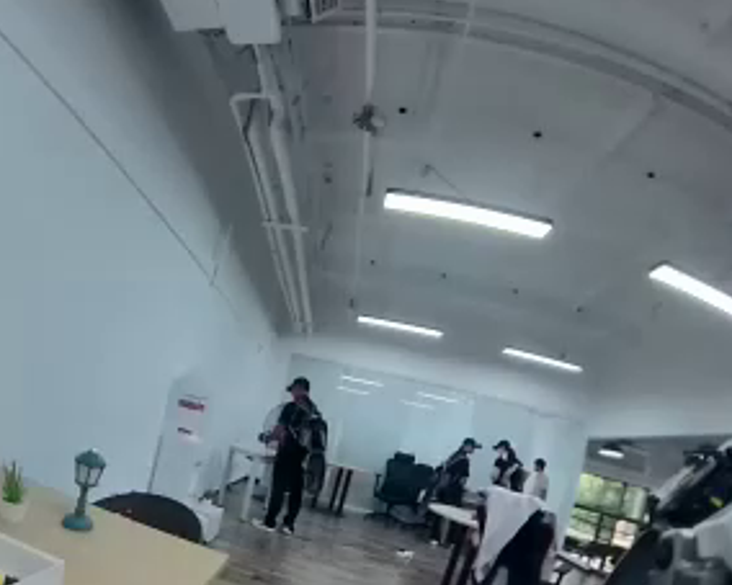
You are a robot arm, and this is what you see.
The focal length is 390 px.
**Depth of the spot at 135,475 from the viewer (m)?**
Roughly 1.99m.

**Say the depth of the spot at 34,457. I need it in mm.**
Roughly 1076mm.

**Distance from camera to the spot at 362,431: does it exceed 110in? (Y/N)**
Y.

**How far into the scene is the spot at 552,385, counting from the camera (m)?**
Roughly 5.97m.

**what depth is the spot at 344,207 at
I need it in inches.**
Roughly 188in.

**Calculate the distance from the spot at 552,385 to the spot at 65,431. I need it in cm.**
Roughly 627cm.

